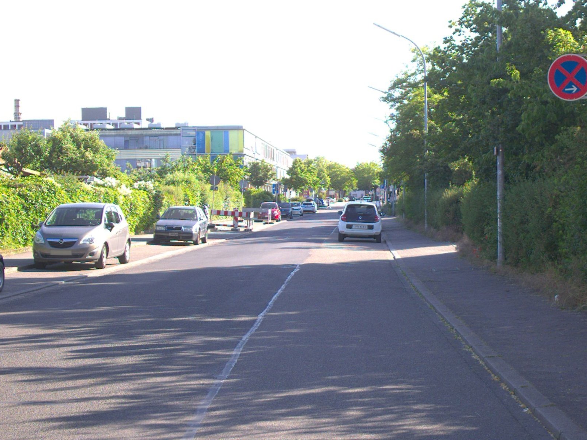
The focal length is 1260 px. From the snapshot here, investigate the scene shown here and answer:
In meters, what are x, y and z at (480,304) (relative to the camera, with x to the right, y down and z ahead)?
(2.55, 1.14, 17.11)

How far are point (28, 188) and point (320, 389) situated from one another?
28545 millimetres

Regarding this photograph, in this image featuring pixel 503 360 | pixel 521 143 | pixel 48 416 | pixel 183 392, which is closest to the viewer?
pixel 48 416

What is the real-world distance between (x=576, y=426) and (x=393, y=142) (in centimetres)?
5667

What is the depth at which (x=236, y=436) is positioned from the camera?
318 inches

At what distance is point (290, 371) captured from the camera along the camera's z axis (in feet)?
36.3

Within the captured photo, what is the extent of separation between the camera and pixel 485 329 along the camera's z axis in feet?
46.2

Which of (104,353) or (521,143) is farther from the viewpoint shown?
(521,143)

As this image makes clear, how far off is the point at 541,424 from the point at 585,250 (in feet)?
32.0

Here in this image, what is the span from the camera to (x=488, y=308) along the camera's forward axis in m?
16.4

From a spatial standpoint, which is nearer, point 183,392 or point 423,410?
point 423,410

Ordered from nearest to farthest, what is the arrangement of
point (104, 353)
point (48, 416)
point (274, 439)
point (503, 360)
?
point (274, 439) → point (48, 416) → point (503, 360) → point (104, 353)

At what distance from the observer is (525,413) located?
9.03 m

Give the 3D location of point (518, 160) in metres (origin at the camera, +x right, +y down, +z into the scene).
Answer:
(4.35, -1.15, 24.15)

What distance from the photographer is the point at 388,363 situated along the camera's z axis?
1144cm

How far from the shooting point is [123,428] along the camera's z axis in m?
8.28

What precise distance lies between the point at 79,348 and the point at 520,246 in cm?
1303

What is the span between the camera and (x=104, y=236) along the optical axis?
3011cm

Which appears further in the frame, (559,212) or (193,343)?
(559,212)

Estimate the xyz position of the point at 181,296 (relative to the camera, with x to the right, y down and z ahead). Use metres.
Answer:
(-1.70, 1.15, 19.18)

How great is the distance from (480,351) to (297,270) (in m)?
13.3

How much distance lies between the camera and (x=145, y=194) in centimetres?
5344

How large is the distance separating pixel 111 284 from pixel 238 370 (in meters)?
11.3
